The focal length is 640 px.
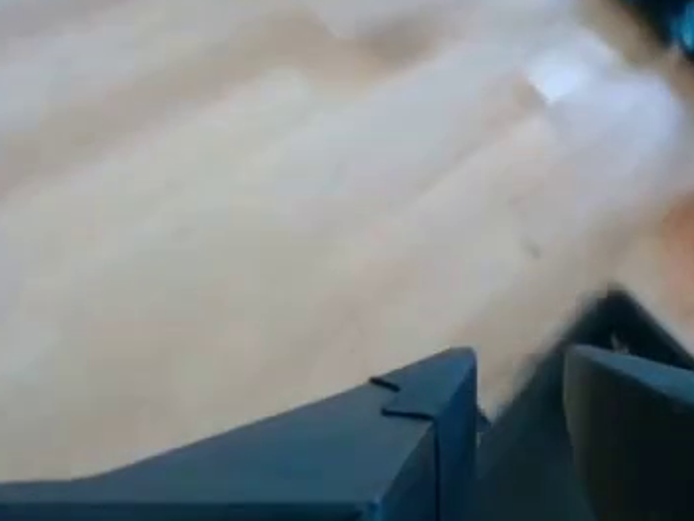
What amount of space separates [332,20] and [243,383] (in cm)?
30.9

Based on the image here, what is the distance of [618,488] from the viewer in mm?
70

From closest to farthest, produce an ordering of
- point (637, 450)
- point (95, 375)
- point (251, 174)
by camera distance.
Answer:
point (637, 450) < point (95, 375) < point (251, 174)

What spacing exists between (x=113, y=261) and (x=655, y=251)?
0.422m

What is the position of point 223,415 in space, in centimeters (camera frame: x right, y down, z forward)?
(-7.3, 9.5, 40.6)

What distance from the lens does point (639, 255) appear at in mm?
516

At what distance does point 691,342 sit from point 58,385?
46.0 cm

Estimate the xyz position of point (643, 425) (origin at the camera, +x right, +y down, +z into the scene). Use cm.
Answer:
(3.5, 1.9, 7.0)

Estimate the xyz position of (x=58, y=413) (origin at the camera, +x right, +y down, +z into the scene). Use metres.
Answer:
(-0.161, 0.087, 0.391)

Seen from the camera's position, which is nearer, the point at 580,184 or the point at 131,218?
the point at 131,218

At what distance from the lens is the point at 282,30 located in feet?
1.728

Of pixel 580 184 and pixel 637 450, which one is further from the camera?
pixel 580 184

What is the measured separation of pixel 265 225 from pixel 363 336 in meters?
0.103

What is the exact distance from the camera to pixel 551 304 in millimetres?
480

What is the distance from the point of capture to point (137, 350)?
41.2cm

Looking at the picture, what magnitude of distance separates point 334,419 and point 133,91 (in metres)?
0.453

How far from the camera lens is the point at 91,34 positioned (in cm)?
49.0

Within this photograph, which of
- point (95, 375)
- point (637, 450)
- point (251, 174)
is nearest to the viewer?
point (637, 450)

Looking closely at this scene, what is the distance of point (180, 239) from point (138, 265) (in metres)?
0.030

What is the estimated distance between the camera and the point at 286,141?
0.489 m

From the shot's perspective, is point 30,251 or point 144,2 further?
point 144,2

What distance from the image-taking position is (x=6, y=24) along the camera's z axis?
479mm

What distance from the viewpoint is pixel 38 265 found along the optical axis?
0.420 metres
